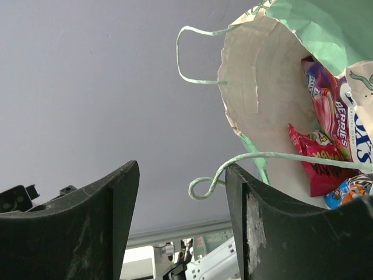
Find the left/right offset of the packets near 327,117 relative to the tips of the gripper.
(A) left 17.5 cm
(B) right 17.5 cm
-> B
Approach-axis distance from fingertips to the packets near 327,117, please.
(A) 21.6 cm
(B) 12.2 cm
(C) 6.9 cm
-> B
